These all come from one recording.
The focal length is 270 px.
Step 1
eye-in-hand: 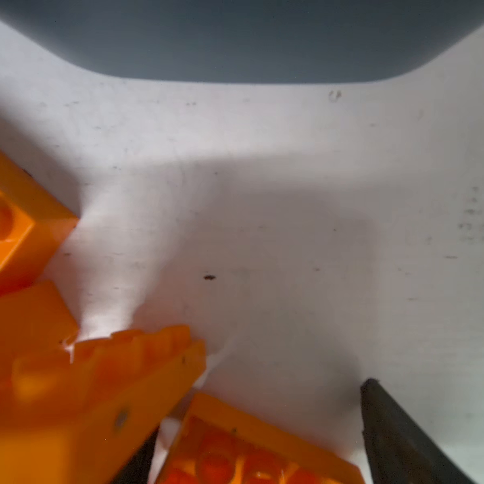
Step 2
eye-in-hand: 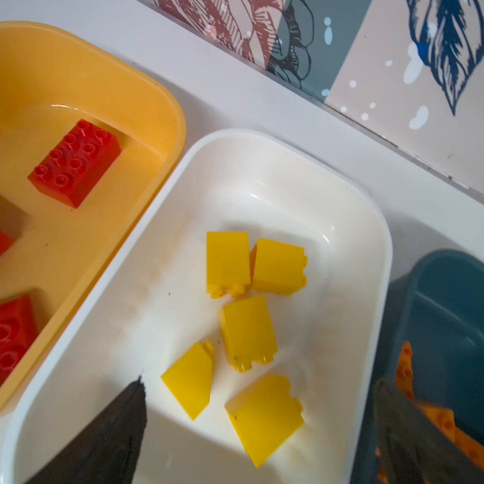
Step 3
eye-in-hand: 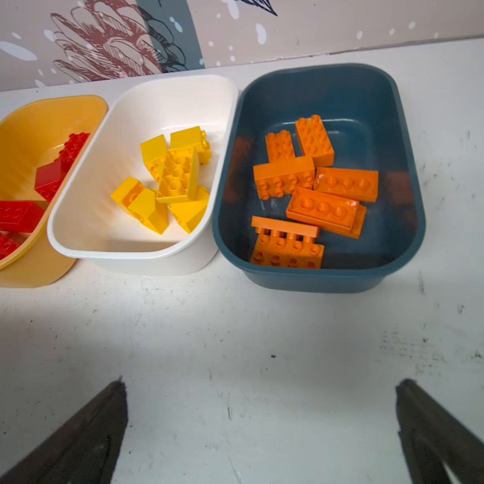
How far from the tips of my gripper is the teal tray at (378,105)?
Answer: Measured from the fingertips, the teal tray at (378,105) is 0.310 meters away.
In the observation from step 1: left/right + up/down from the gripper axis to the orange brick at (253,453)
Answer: To aim the arm at the orange brick at (253,453), jog it 0.003 meters left and 0.011 meters down.
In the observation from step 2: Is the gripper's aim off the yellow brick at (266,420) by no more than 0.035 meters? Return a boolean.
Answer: False
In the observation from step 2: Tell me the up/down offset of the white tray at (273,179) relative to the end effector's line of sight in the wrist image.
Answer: In the eye-in-hand camera, the up/down gap between the gripper's aim and the white tray at (273,179) is 0.026 meters up.
